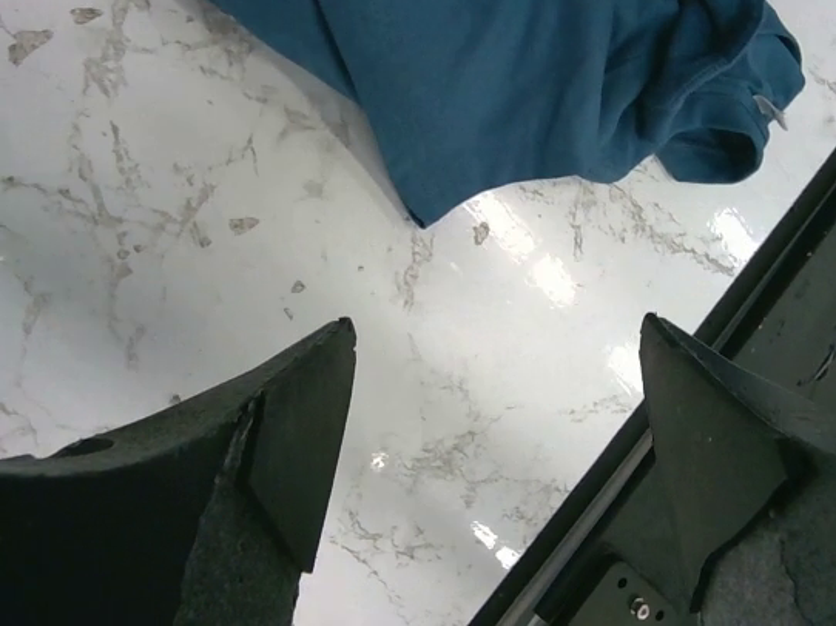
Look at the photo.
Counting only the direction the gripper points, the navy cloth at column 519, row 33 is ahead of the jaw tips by 14 centimeters.
